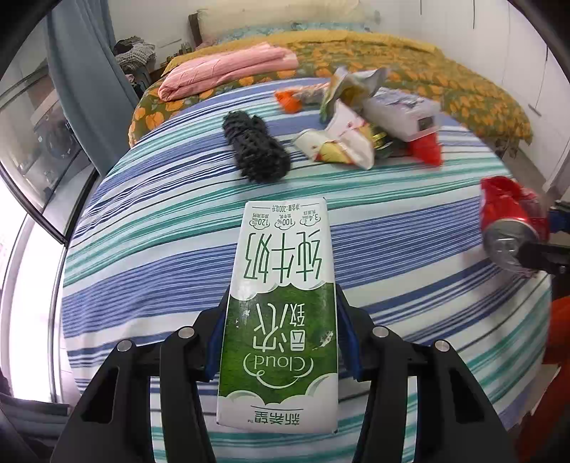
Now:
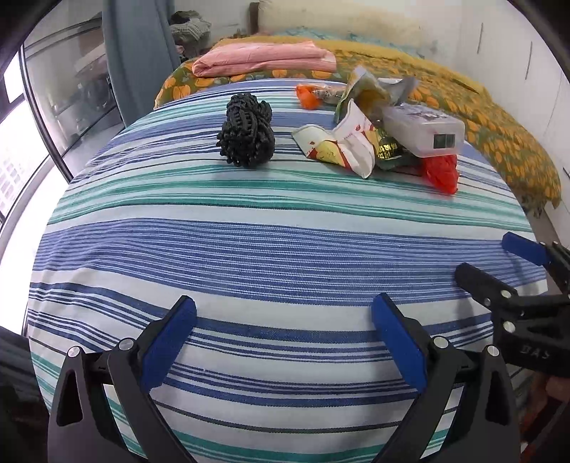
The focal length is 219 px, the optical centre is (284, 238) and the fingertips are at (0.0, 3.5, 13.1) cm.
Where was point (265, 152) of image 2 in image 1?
[284, 166]
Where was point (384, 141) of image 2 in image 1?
[373, 132]
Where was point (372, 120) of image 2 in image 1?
[361, 116]
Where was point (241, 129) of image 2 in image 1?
[259, 149]
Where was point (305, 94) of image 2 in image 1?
[285, 99]
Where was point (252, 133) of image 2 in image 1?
[269, 151]
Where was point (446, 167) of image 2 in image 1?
[431, 144]
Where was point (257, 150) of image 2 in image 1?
[278, 166]
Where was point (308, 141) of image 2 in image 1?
[310, 146]
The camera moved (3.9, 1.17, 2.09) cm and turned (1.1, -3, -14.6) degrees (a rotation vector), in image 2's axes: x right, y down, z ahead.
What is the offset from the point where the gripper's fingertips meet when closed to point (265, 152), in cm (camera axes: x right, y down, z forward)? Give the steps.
Match in image 1: (284, 166)
Lens distortion: small
Corrected for the turn = (284, 166) rotated by (-1.1, 3, 14.6) degrees = (313, 174)
Shift in x = 313 − 265 = 48 px
Pixels from centre = 313 − 284 = 29 px
Depth = (focal length × move right − pixels from centre × move ahead) / shift = (219 × 3.9 − 29 × 2.09) / 48 = (854.1 − 60.61) / 48 = 793.49 / 48 = 16.5 cm
Right of the camera ≈ -1.5 cm
Down from the camera ≈ -6.9 cm
Offset = (right, down, depth) − fingertips = (-1.5, -6.9, 16.5) − (0.0, 3.5, 13.1) = (-1.5, -10.4, 3.4) cm
Is that point where the fingertips would close? no
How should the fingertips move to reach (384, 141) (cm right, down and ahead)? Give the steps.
Match in image 1: (373, 132)
Lens distortion: too large to triangulate
Depth by eye ≈ 18.8 cm
Right of the camera ≈ 10.1 cm
Down from the camera ≈ -9.7 cm
Offset = (right, down, depth) − fingertips = (10.1, -9.7, 18.8) − (0.0, 3.5, 13.1) = (10.1, -13.2, 5.7) cm
Is that point where the fingertips would close? no
